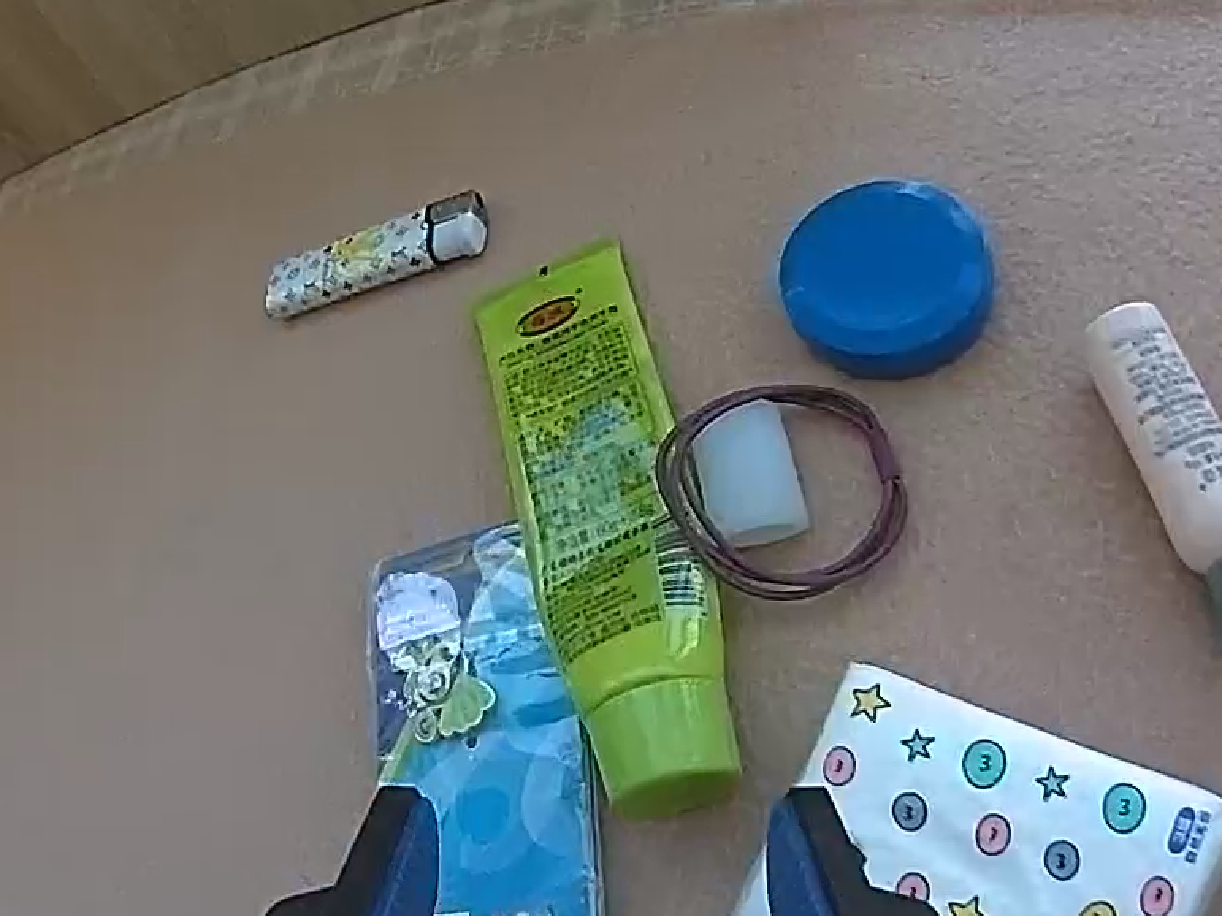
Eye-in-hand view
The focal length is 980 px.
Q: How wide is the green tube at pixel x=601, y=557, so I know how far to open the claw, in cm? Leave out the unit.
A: 3.5
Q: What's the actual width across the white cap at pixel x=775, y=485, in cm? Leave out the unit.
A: 2.2
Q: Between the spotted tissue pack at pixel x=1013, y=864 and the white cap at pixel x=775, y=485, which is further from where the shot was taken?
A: white cap
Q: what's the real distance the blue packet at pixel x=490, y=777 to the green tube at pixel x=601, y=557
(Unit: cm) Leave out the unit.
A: 5.6
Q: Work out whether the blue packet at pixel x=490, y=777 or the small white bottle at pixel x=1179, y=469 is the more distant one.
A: blue packet
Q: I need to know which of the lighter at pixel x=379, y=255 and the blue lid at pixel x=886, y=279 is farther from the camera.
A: lighter
